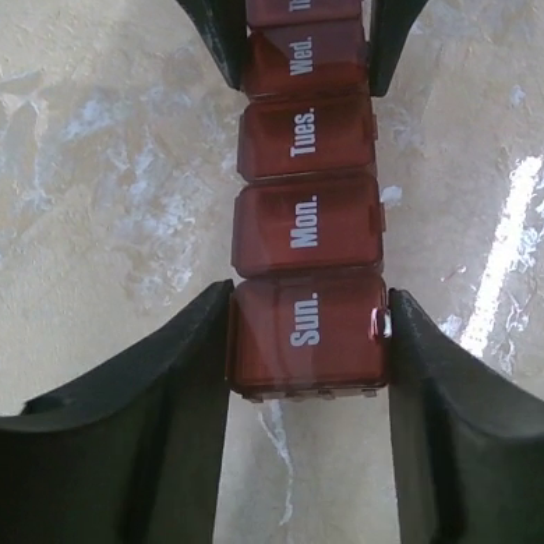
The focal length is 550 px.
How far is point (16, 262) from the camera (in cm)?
21.9
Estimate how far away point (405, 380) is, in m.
0.110
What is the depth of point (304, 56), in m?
0.168
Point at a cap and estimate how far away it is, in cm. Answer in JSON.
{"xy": [320, 222], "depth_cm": 14.1}
